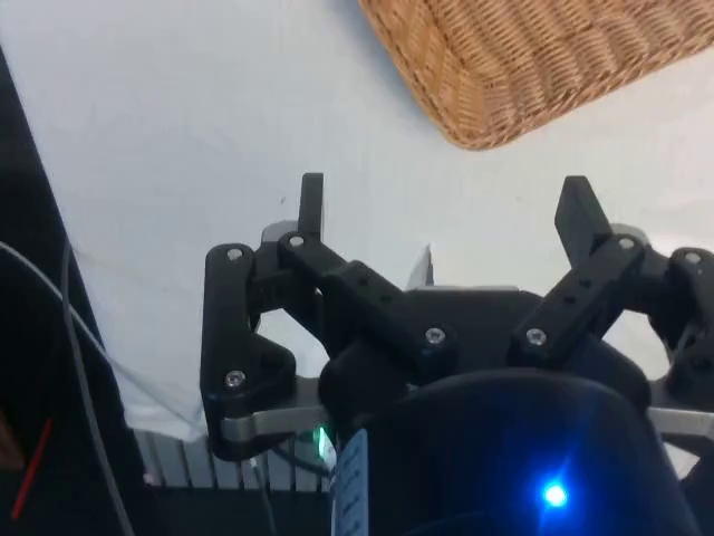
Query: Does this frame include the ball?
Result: nope
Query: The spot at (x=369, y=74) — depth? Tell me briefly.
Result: 0.572 metres.
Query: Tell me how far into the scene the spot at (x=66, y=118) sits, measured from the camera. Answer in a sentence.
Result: That's 0.612 metres.
